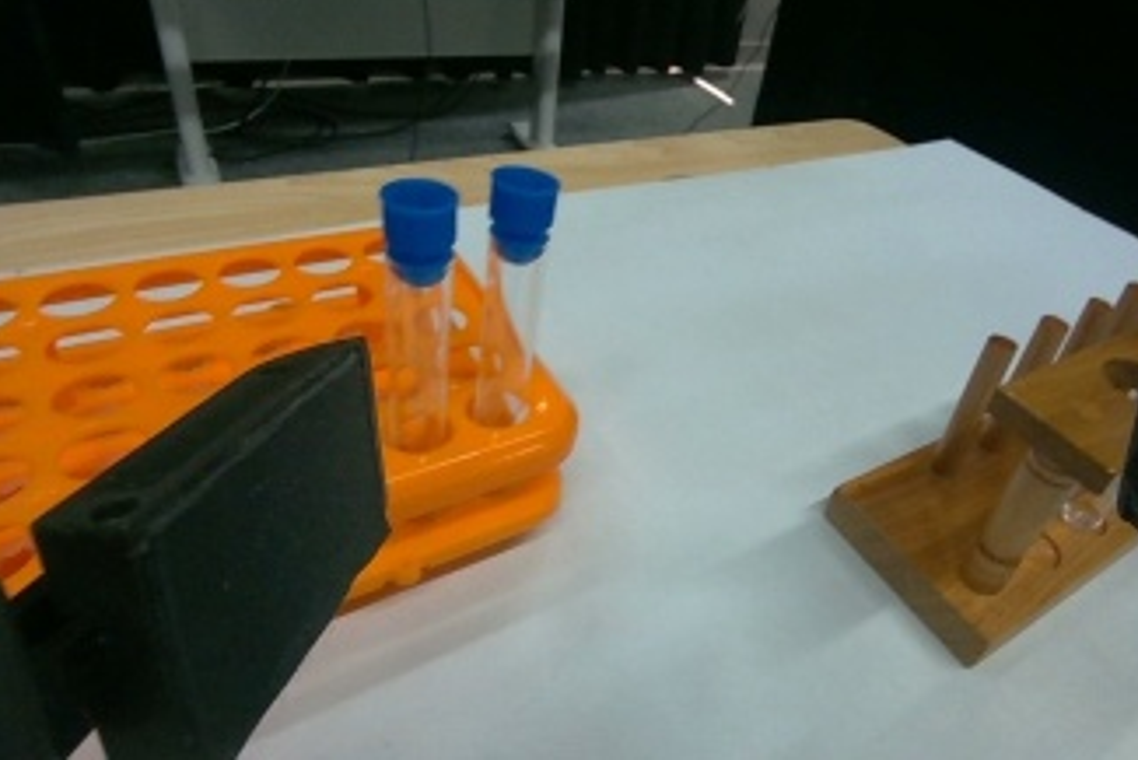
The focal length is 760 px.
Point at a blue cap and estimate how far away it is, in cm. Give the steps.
Position in the image: (418, 201)
Opposite edges: (420, 180), (420, 285)
Size in the image = 285 − 180 = 105 px
Actual size ≈ 2.3 cm
Distance = focal length × actual size / size in the image = 760 × 2.3 / 105 = 16.6 cm
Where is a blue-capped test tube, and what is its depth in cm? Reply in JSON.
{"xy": [526, 190], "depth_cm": 17.4}
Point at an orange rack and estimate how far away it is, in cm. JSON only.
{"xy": [82, 351], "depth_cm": 20.5}
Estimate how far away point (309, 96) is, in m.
1.910
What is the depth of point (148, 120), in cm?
169.6
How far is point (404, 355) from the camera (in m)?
0.181
